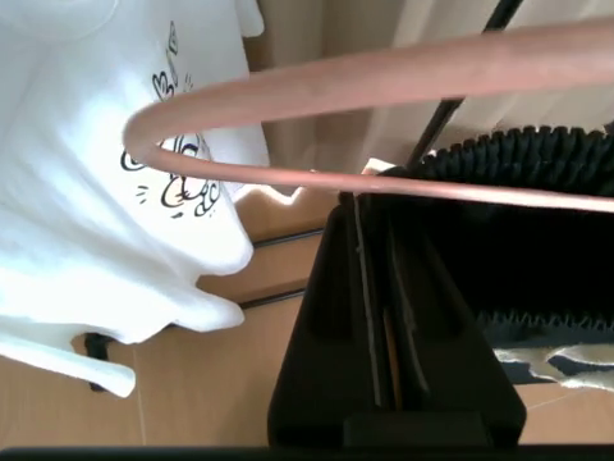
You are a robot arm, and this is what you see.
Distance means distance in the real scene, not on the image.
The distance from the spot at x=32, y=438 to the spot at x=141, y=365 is 28.8 cm.
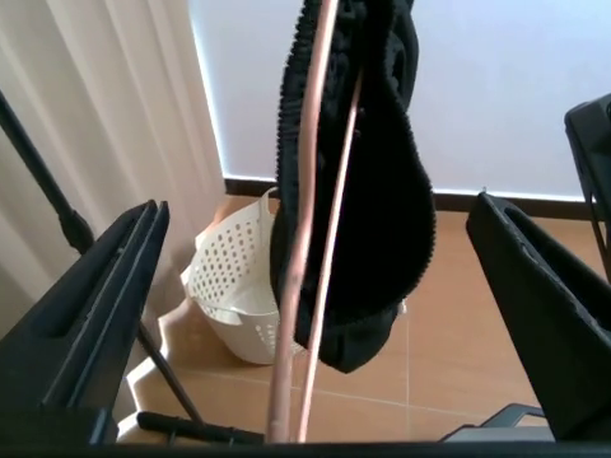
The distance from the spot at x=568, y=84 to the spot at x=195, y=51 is 118.9 cm.
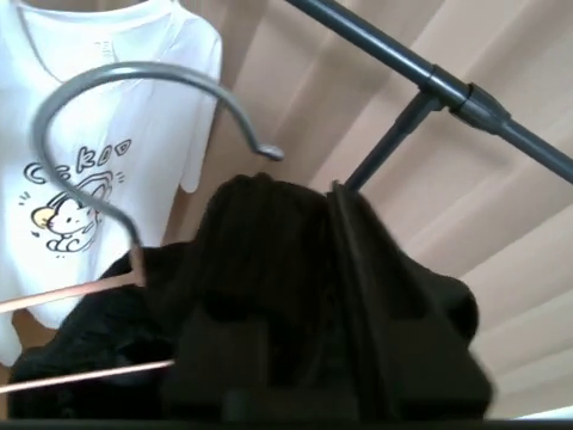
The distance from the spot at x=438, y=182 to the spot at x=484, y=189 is 7.9 cm.
